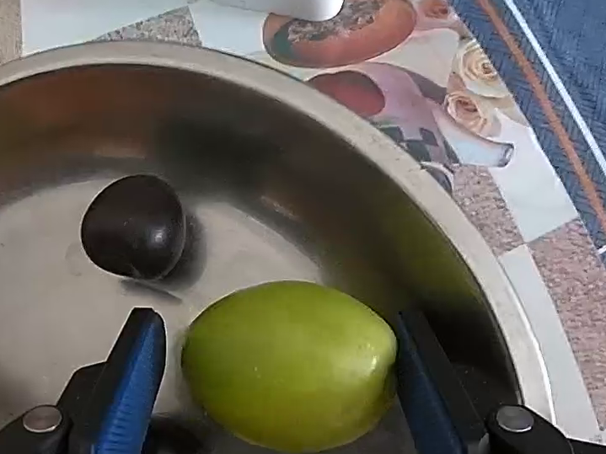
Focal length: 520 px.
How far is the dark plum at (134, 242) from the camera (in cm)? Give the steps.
Actual span ≈ 2.8 cm
Opposite edges: (134, 175), (134, 280)
Span in the image = 280 − 175 = 105 px
Depth = focal length × actual span ÷ span in the image = 520 × 2.8 ÷ 105 = 13.9 cm
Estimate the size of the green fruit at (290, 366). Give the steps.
Actual span ≈ 4.4 cm
Opposite edges: (180, 358), (394, 374)
Span in the image = √((394 − 180)² + (374 − 358)²) = 215 px
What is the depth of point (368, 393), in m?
0.09
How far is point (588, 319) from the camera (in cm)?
12.4
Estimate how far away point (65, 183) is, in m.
0.15
